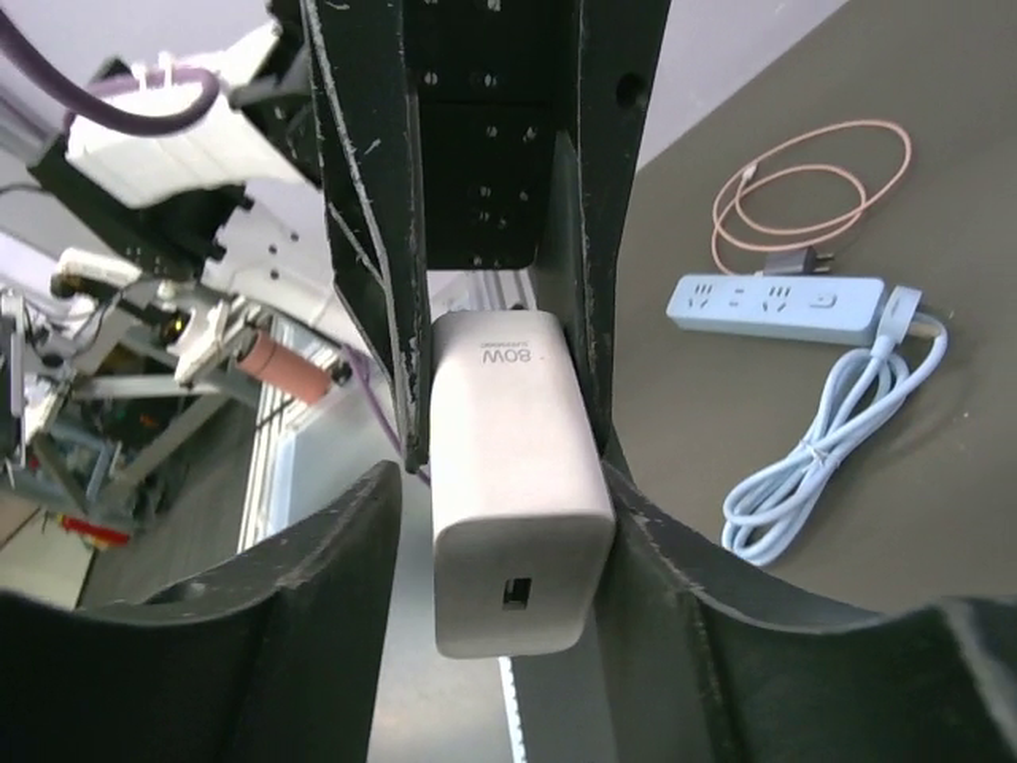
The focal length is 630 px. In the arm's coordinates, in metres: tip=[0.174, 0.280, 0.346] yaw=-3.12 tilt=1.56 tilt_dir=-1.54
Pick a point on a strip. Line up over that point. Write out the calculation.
Strip: at (774, 307)
Going straight down, the gripper lands at: (492, 471)
Offset right in the picture ≈ 0.038 m
Offset up in the picture ≈ 0.273 m
Picture right, in the arm's axes = (cos(yaw), sin(yaw)) = (cos(-3.12), sin(-3.12)) = (-1.000, -0.022)
Picture up, in the arm's axes = (-sin(yaw), cos(yaw)) = (0.022, -1.000)
Move = offset right × picture right + offset up × picture up = 0.038 × (-1.000, -0.022) + 0.273 × (0.022, -1.000) = (-0.032, -0.274) m
New position = tip + move = (0.174, 0.280) + (-0.032, -0.274) = (0.142, 0.006) m
Distance to move = √((-0.032)² + (-0.274)²) = 0.276 m
Lined up already (within 0.02 m)? 0.276 ≥ 0.02, so no
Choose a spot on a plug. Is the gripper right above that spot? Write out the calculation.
Plug: at (517, 509)
Going straight down, the gripper lands at: (492, 471)
Offset right in the picture ≈ 0.027 m
Offset up in the picture ≈ -0.030 m
Picture right, in the arm's axes = (cos(yaw), sin(yaw)) = (cos(-3.12), sin(-3.12)) = (-1.000, -0.022)
Picture up, in the arm's axes = (-sin(yaw), cos(yaw)) = (0.022, -1.000)
Move = offset right × picture right + offset up × picture up = 0.027 × (-1.000, -0.022) + (-0.030) × (0.022, -1.000) = (-0.028, 0.029) m
New position = tip + move = (0.174, 0.280) + (-0.028, 0.029) = (0.146, 0.309) m
Distance to move = √((-0.028)² + 0.029²) = 0.040 m
Lined up (within 0.02 m)? 0.040 ≥ 0.02, so no
